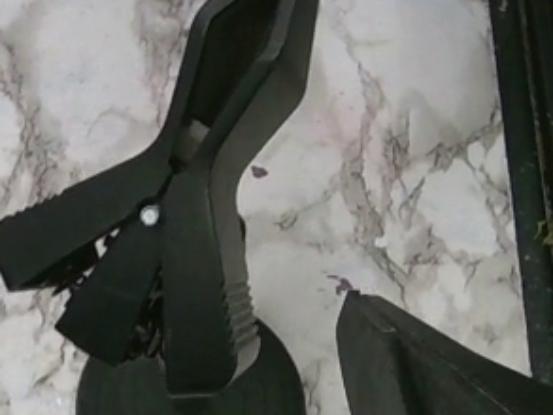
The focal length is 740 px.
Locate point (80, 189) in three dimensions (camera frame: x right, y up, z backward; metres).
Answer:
(-0.035, 0.003, -0.130)

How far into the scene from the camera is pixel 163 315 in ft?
0.423

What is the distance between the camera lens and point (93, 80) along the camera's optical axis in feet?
1.421

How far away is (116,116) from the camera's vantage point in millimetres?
424

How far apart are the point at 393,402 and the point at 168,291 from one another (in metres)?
0.042

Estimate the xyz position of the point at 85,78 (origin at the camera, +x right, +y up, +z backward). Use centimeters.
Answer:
(-11.4, 7.8, -43.3)

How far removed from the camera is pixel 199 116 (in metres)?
0.131

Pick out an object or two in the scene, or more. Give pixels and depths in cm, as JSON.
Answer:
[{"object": "small black mic stand", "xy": [185, 306], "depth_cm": 12.8}]

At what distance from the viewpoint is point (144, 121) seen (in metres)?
0.425

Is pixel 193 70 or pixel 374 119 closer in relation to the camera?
pixel 193 70

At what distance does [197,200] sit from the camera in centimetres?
12.7

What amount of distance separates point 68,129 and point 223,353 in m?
0.318

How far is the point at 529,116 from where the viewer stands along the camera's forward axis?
458mm

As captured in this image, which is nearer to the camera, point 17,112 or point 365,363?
point 365,363

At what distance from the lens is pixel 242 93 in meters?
0.127

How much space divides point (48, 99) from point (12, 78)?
2.7 cm

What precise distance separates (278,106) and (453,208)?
0.301 meters

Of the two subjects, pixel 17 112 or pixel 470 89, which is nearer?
pixel 17 112
